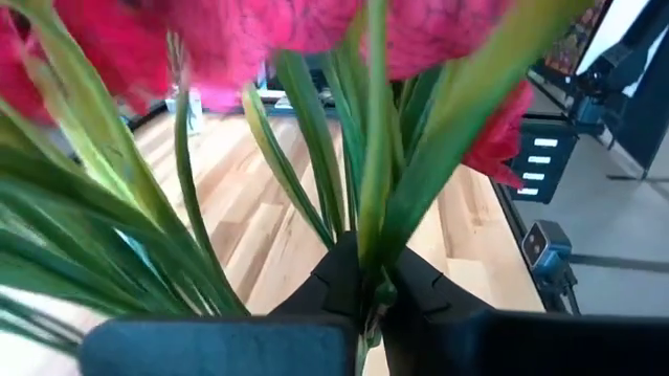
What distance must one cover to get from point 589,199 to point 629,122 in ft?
2.412

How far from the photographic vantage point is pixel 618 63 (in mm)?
630

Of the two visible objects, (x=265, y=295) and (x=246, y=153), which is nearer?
(x=265, y=295)

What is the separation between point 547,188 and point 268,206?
672 millimetres

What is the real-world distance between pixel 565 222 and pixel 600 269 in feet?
1.166

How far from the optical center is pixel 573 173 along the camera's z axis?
90.14 inches

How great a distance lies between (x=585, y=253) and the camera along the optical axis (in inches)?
64.56

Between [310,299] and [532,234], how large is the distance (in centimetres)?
41.7

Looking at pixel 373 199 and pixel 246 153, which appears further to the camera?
pixel 246 153

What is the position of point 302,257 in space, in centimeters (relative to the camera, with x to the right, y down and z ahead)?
(-4.1, 8.6, 42.3)

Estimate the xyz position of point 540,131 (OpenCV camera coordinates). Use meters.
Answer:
(0.450, -0.123, 0.732)

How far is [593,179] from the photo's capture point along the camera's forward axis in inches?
87.10

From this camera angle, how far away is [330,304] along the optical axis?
61mm

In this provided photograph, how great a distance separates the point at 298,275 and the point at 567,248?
11.73 inches

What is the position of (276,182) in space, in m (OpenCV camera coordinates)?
(-0.096, -0.009, 0.567)

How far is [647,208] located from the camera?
6.371 ft

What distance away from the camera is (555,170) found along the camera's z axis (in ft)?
2.524

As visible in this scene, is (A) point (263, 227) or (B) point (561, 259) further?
(A) point (263, 227)

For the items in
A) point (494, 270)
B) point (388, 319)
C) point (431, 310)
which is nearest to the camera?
point (431, 310)

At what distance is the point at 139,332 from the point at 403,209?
0.064 m

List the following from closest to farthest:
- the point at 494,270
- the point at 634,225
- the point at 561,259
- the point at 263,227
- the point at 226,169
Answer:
the point at 561,259, the point at 494,270, the point at 263,227, the point at 226,169, the point at 634,225

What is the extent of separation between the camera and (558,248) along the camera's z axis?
362 mm

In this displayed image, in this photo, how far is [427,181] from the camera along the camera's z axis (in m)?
0.083
